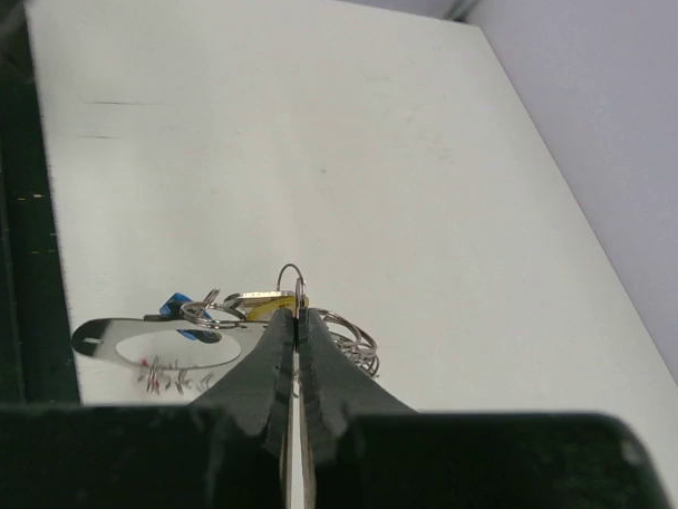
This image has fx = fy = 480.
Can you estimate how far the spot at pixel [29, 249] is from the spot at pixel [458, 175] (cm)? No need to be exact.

Approx. 50 cm

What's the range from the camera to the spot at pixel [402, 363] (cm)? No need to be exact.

Approx. 48 cm

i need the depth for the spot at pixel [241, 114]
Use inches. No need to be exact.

Approx. 20 in

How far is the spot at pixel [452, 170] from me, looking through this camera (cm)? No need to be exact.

Approx. 64 cm

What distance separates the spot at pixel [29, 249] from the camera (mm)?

Approx. 358 mm

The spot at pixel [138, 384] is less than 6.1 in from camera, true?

No

